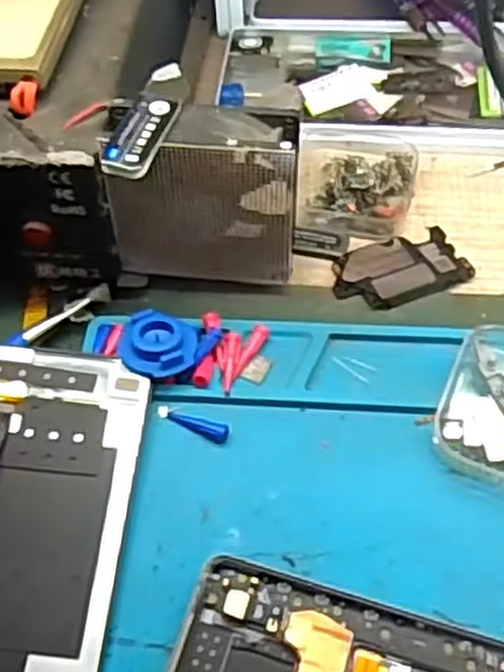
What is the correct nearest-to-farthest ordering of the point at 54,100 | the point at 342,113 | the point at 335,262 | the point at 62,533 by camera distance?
1. the point at 62,533
2. the point at 54,100
3. the point at 335,262
4. the point at 342,113

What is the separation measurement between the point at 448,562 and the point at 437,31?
12.33 inches

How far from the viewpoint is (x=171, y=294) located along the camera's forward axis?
38.1 centimetres

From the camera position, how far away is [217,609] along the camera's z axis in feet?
0.96

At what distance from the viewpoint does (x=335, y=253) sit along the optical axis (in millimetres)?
396

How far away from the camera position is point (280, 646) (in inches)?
11.30

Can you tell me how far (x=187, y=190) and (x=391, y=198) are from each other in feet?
0.42

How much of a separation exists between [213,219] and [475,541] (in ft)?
0.54

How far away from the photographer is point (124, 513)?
0.32 metres

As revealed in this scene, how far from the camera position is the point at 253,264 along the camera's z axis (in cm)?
36.7

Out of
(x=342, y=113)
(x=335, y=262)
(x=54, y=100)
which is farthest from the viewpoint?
(x=342, y=113)

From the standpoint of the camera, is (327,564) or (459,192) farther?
(459,192)

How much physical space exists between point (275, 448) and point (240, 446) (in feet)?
0.05

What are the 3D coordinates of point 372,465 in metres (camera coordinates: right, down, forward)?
(0.048, 0.051, 0.327)

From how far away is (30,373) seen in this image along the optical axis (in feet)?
1.12

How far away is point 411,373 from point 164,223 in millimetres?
125

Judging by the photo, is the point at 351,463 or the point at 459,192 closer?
the point at 351,463

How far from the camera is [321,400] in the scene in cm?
34.5

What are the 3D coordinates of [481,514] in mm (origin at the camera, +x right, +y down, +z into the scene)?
(86, 67, 313)

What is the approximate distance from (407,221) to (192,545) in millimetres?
195

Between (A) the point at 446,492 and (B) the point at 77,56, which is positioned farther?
(B) the point at 77,56

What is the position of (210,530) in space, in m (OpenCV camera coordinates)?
(-0.016, 0.074, 0.314)

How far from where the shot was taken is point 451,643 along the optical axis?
0.926ft
